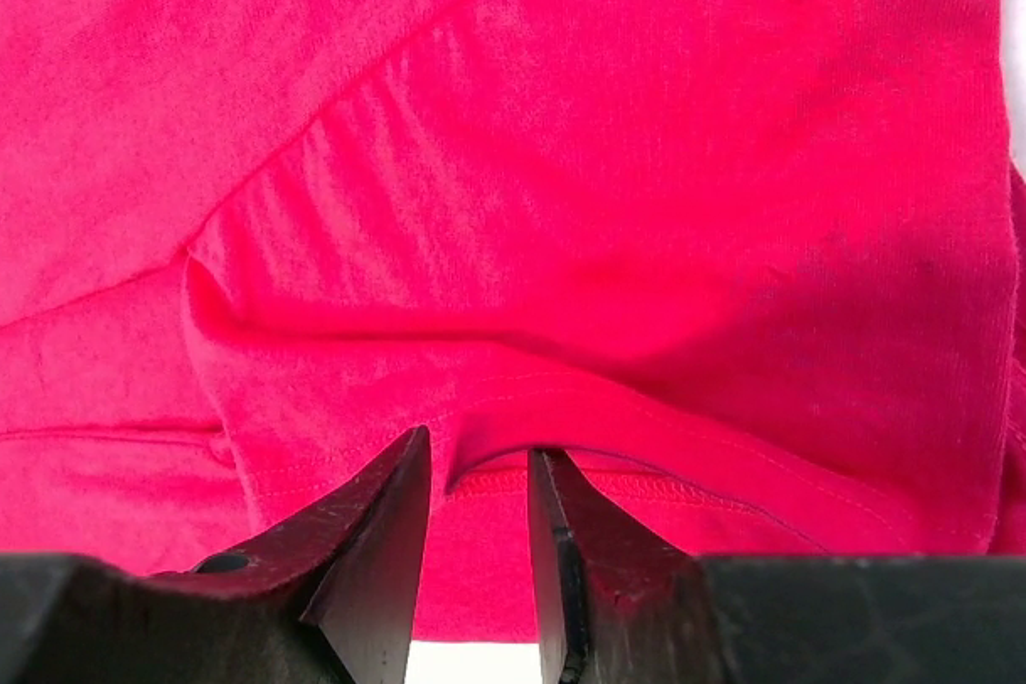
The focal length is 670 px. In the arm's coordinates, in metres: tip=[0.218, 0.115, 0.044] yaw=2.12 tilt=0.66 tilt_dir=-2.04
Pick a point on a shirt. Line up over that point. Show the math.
Shirt: pixel (588, 216)
Going straight down, the gripper lands at: (510, 414)
Offset right in the picture: about 0.016 m
Offset up in the picture: about 0.048 m
Picture right, in the arm's axes = (cos(yaw), sin(yaw)) = (cos(2.12), sin(2.12)) = (-0.522, 0.853)
Picture up, in the arm's axes = (-sin(yaw), cos(yaw)) = (-0.853, -0.522)
Move = offset right * picture right + offset up * picture up = 0.016 * (-0.522, 0.853) + 0.048 * (-0.853, -0.522) = (-0.049, -0.011) m
Target = tip + move = (0.218, 0.115) + (-0.049, -0.011) = (0.169, 0.104) m
Distance to move = sqrt((-0.049)^2 + (-0.011)^2) = 0.050 m
Already lined up (within 0.02 m)? 0.050 >= 0.02, so no
